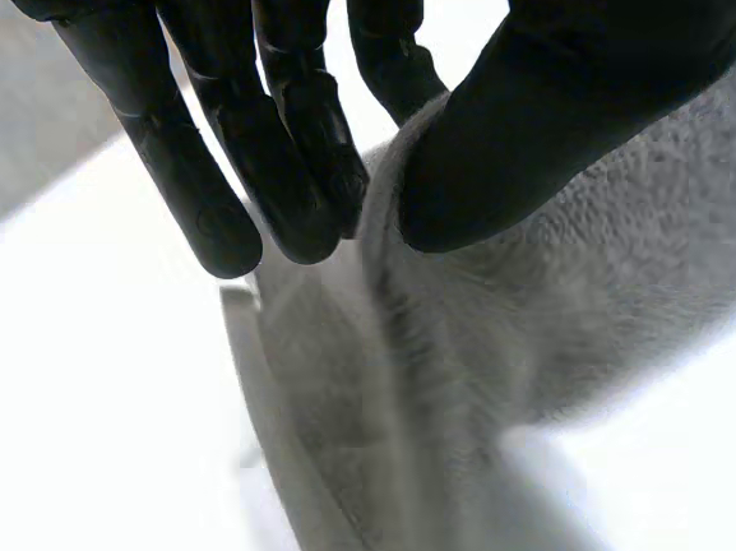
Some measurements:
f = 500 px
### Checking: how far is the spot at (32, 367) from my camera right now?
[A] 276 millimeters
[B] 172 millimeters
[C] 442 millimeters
C

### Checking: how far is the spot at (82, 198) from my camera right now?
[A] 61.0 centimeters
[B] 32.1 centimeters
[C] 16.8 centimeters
A

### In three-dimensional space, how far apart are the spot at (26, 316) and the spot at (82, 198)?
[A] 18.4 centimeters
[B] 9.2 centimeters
A

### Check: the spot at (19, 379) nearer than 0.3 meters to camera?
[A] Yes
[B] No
B

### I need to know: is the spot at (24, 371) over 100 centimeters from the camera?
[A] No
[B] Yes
A

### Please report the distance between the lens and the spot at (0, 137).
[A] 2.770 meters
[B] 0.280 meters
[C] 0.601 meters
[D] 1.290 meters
C

